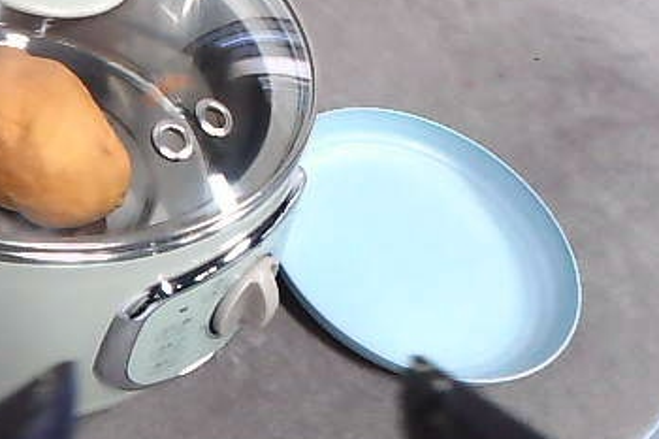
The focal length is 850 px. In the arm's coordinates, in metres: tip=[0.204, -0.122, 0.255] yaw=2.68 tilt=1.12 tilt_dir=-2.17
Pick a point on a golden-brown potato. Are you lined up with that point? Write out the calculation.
Golden-brown potato: at (31, 138)
Where the gripper would land if lowered straight down: below the picture
Error right in the picture ≈ -0.052 m
Error up in the picture ≈ 0.201 m
Picture right, in the arm's axes = (cos(yaw), sin(yaw)) = (cos(2.68), sin(2.68)) = (-0.895, 0.445)
Picture up, in the arm's axes = (-sin(yaw), cos(yaw)) = (-0.445, -0.895)
Move = error right × picture right + error up × picture up = -0.052 × (-0.895, 0.445) + 0.201 × (-0.445, -0.895) = (-0.043, -0.203) m
Goal = tip + move = (0.204, -0.122) + (-0.043, -0.203) = (0.161, -0.325) m
Length of the move = √((-0.043)² + (-0.203)²) = 0.208 m
Lined up (within 0.02 m)? 0.208 ≥ 0.02, so no
